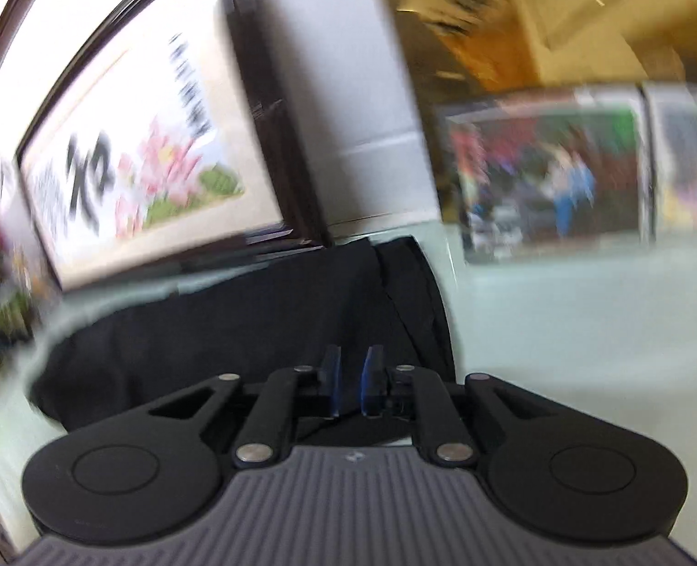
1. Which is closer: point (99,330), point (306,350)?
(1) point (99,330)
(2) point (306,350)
2
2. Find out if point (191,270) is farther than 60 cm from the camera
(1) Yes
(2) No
2
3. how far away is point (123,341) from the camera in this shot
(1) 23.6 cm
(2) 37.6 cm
2
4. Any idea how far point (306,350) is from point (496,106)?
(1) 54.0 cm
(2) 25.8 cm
2
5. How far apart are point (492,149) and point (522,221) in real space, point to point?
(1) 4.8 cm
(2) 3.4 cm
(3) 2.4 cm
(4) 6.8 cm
4
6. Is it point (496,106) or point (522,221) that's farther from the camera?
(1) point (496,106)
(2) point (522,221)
2
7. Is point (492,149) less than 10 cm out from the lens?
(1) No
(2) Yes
1
